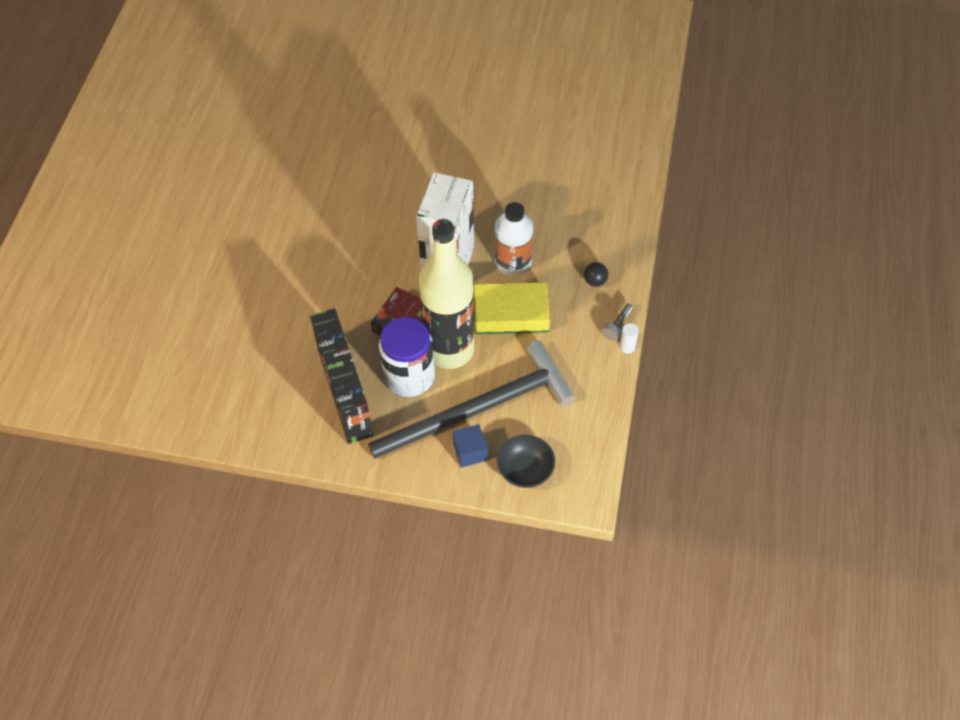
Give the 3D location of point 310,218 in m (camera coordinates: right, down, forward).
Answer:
(-0.282, -0.235, 1.982)

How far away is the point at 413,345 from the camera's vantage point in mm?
1718

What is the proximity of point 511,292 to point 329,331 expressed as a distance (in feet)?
0.981

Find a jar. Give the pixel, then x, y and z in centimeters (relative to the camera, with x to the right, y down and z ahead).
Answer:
(407, 356), at (-10.4, -0.5, 170.8)

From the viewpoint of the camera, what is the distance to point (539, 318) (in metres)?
1.834

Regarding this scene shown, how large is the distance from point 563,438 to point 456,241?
33.6 centimetres

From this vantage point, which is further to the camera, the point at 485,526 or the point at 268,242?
the point at 485,526

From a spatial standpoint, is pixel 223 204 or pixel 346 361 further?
pixel 223 204

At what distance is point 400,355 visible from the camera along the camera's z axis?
1.709 meters

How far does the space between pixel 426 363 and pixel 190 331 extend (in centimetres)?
39.8

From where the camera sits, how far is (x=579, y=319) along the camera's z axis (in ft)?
6.143

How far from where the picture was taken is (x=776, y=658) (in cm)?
241.6

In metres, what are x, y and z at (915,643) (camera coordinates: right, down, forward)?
(0.888, 0.578, 2.430)

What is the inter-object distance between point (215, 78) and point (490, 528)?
108.8 centimetres

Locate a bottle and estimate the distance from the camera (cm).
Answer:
(447, 299), 166.8 cm

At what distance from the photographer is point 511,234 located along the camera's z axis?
1.835 metres

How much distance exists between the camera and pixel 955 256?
2.941m

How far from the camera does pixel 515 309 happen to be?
1.844 metres

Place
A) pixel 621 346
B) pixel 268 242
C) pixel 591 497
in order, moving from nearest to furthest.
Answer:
pixel 591 497
pixel 621 346
pixel 268 242
